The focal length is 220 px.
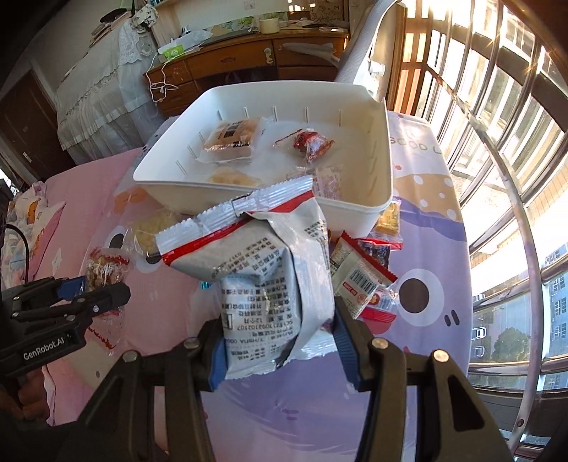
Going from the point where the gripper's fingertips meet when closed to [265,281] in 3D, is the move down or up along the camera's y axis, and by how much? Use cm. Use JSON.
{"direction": "up", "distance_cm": 2.2}

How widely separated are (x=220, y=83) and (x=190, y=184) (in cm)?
141.0

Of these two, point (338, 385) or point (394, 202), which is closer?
point (338, 385)

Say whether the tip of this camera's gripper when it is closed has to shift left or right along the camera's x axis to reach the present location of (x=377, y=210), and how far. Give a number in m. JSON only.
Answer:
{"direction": "right", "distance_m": 0.073}

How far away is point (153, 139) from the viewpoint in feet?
1.43

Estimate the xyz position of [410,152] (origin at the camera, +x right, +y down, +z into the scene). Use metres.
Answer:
(0.210, -0.153, 0.296)

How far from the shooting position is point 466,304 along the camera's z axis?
18.8 cm

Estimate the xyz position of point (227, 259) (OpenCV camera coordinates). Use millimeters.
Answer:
(-24, 6, 87)

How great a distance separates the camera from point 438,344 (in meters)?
0.18

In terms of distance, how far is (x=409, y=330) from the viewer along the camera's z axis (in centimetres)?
19.2

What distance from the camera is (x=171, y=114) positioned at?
111.3 cm

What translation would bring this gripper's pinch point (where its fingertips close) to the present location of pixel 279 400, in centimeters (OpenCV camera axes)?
(-0.6, 12.2, 5.2)

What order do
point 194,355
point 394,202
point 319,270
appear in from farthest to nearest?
1. point 394,202
2. point 319,270
3. point 194,355

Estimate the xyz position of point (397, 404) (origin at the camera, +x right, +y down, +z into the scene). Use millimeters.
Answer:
(32, 45, 42)

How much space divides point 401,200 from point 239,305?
0.26 metres

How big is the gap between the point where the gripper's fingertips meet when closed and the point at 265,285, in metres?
0.05

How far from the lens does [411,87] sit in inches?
20.53

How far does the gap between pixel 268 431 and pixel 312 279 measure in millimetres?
198

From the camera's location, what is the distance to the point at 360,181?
27.7cm

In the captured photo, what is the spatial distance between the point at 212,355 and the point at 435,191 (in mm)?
335

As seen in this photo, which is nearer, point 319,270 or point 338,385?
point 319,270

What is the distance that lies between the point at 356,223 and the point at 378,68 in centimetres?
62.1

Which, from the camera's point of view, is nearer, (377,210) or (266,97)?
(377,210)

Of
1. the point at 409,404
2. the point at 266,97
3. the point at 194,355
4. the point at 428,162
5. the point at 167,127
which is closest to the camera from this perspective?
the point at 194,355

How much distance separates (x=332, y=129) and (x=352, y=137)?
0.04 metres

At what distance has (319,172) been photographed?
24.9cm

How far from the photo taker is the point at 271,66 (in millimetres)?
795
